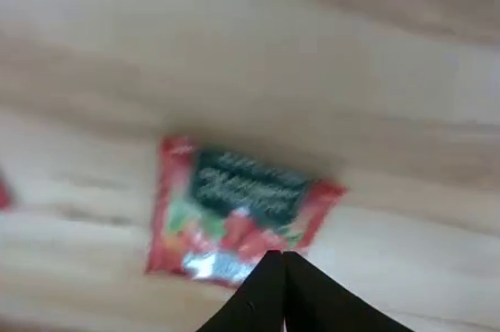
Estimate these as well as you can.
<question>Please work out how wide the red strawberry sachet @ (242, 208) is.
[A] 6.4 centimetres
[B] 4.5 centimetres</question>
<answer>[A]</answer>
